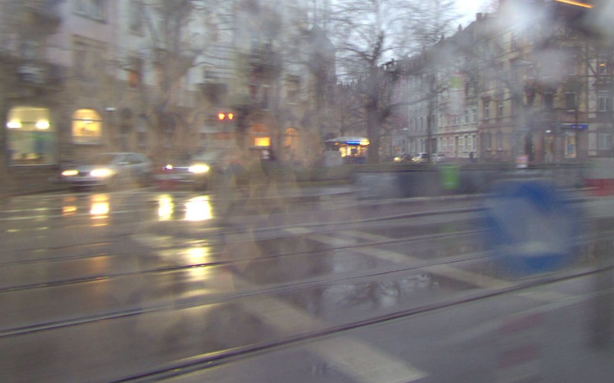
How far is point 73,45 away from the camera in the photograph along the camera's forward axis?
29.6 m

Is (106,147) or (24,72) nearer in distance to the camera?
(24,72)

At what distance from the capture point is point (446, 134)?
1429 centimetres

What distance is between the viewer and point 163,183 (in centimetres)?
988

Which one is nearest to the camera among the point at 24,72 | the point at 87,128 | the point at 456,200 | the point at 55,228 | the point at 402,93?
the point at 456,200

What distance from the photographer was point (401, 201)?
11.3ft

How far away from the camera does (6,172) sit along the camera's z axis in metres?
21.4

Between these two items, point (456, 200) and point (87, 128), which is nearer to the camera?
point (456, 200)

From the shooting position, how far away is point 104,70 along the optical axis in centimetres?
3147

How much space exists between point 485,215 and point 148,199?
7.79 meters

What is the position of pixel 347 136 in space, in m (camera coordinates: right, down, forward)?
(4.73, -6.15, 59.06)

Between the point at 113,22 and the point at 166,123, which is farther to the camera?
the point at 166,123

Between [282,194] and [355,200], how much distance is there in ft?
28.2

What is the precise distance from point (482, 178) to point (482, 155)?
0.15m

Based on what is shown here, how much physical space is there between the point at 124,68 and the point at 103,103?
276 cm

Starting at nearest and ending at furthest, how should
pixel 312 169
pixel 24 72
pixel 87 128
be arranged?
pixel 312 169 < pixel 24 72 < pixel 87 128

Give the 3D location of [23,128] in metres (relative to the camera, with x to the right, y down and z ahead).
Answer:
(-14.03, -3.05, 26.75)

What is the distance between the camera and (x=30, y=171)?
1069 inches

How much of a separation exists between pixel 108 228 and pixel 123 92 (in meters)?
25.7

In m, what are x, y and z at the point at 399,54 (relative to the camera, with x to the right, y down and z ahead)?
(5.33, -7.51, 28.60)

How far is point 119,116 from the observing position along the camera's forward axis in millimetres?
32723

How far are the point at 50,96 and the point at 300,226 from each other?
2351 cm

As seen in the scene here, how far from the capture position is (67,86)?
96.0 feet
